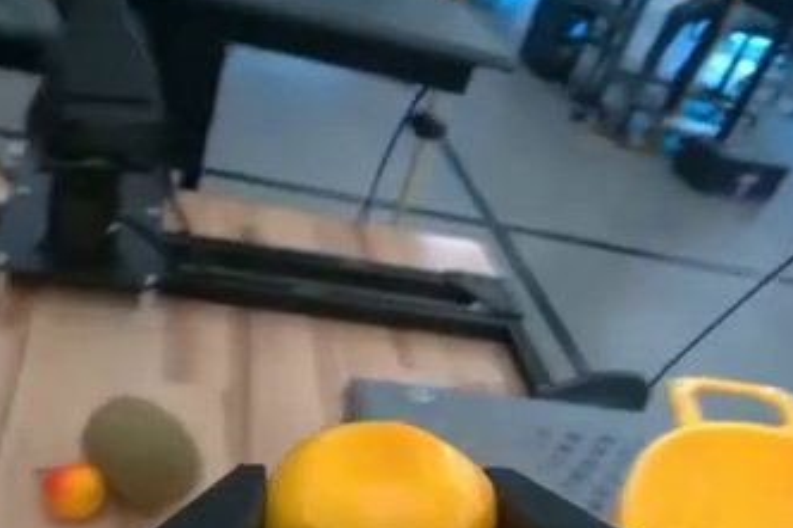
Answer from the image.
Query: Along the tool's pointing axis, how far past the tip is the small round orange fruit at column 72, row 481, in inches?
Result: 10.7 inches
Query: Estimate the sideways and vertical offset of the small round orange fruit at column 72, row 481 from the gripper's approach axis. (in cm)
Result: left 14.2 centimetres and down 14.9 centimetres
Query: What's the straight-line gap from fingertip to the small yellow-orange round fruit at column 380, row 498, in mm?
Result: 14 millimetres
